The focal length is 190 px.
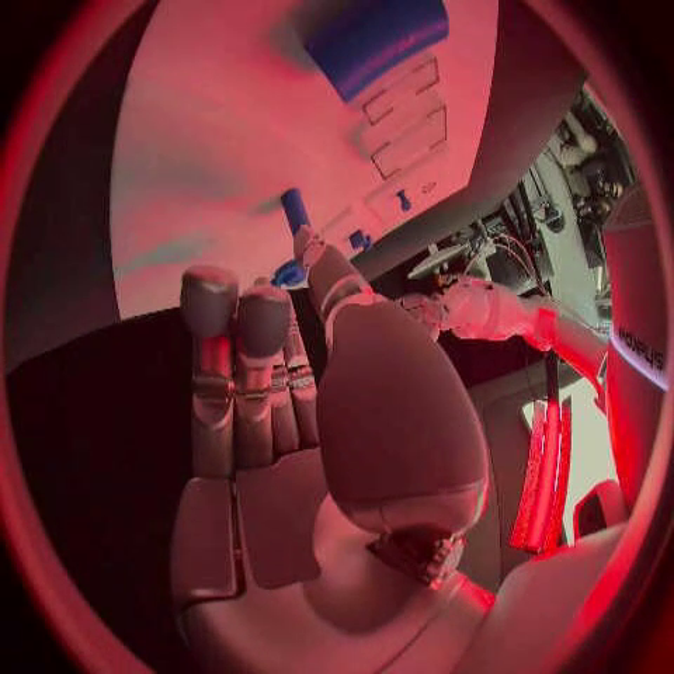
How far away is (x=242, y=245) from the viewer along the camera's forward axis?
16.8 centimetres

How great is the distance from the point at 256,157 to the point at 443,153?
0.196 meters

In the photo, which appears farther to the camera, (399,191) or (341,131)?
(399,191)

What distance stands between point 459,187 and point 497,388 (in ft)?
9.096

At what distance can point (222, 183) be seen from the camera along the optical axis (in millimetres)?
97

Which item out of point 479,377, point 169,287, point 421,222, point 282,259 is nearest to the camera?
point 169,287

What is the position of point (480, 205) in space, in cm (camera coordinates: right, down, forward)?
(40.3, -28.4, 36.9)

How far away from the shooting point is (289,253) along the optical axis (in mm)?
239

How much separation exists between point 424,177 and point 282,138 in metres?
0.183

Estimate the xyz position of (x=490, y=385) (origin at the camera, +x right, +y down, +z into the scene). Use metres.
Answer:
(2.217, 0.544, 2.053)

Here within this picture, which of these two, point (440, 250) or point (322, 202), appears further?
point (440, 250)

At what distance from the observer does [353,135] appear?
0.110 metres

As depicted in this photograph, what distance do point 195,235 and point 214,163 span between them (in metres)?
0.057

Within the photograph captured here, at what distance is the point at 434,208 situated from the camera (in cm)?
29.8

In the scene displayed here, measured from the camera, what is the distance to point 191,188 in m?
0.085

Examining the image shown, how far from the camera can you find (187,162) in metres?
0.069

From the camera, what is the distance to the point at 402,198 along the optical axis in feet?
0.650

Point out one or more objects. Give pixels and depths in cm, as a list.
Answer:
- short peg (295, 211): 12.8 cm
